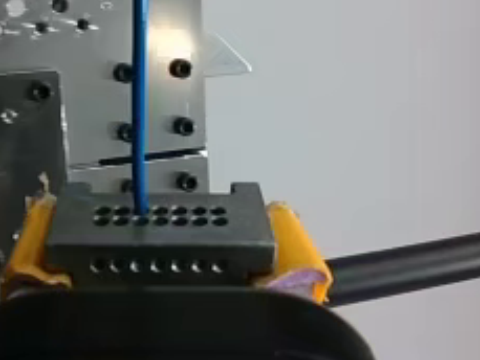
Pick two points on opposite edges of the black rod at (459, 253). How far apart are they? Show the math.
Physical size: about 2.7 cm
Edge pixels: (457, 238), (464, 279)
Size in pixels = sqrt((464 - 457)^2 + (279 - 238)^2) = 42 px
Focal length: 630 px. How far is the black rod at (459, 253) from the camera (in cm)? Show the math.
Depth = focal length * physical size / size in pixels = 630 * 2.7 / 42 = 40.5 cm
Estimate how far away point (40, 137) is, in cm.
30.3
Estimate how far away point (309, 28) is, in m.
0.367
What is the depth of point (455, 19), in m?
0.390
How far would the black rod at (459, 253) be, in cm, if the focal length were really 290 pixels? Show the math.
Depth = focal length * physical size / size in pixels = 290 * 2.7 / 42 = 18.6 cm
